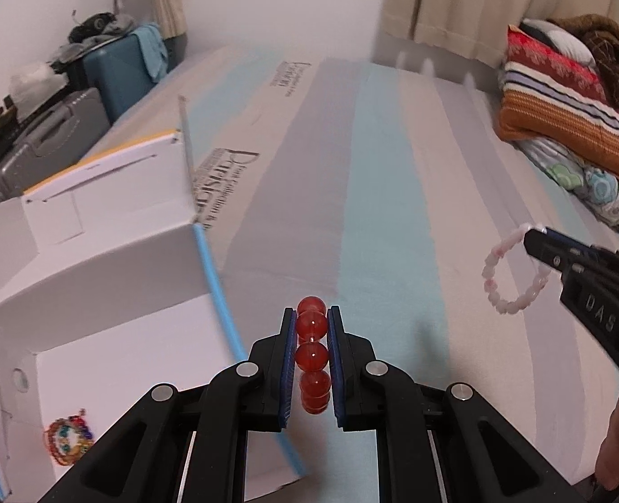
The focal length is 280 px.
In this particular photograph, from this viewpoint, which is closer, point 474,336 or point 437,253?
point 474,336

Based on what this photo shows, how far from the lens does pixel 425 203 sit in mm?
465

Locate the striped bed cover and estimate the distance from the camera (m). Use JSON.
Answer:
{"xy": [380, 191], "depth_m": 0.476}

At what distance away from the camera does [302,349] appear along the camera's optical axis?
10.9 cm

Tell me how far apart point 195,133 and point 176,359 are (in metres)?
0.517

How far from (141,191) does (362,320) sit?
1.319 feet

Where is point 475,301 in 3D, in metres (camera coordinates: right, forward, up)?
(0.238, 0.341, -0.071)

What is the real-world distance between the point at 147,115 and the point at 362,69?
758mm

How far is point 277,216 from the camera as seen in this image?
16.45 inches

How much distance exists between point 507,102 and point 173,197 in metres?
0.957

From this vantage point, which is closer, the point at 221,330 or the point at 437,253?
the point at 221,330

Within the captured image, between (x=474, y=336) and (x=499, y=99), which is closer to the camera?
(x=474, y=336)

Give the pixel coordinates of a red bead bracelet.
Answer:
(313, 357)

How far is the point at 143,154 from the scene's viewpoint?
0.382 metres

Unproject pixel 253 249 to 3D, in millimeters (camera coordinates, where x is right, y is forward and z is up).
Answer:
(-77, 375, 3)

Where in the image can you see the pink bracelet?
(513,272)

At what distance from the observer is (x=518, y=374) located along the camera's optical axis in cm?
27.1

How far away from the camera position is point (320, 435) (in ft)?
0.780

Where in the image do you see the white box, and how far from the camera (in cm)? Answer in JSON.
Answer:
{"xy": [102, 317], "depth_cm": 26.2}

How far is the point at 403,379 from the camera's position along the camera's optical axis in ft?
0.232

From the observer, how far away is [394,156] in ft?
1.812
